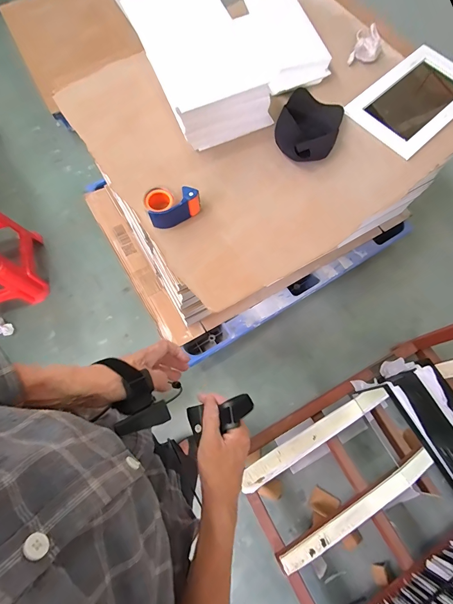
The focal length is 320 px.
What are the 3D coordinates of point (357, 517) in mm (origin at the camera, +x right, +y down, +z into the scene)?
(441, 725, 1064)

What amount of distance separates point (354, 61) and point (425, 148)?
1.305 ft

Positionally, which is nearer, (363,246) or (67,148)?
(363,246)

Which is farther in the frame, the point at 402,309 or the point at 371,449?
the point at 402,309

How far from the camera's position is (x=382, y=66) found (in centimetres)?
108.2

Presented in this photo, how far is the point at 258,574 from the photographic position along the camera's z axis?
3.930 ft

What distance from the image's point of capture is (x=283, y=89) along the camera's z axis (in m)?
1.01

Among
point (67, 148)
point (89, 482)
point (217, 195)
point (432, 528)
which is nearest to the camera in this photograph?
point (89, 482)

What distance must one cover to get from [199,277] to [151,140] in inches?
17.55

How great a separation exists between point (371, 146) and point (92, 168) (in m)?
1.47

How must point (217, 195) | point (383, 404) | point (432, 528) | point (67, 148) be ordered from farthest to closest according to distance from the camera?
point (67, 148), point (383, 404), point (432, 528), point (217, 195)

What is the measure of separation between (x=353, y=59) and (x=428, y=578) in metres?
1.71

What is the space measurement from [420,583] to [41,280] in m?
1.85

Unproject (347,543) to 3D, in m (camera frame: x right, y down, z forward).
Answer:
(0.477, 0.949, 1.246)

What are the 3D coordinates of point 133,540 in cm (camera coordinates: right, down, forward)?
(-7.7, 19.8, 26.3)

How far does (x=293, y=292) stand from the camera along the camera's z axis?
1477mm

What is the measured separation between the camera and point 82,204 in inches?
65.54

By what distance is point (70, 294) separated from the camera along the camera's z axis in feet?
4.88

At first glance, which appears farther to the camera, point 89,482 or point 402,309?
point 402,309

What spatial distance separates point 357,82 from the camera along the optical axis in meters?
1.06

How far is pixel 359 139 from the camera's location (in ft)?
3.01

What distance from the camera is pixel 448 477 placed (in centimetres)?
100.4

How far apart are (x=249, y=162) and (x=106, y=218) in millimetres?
826
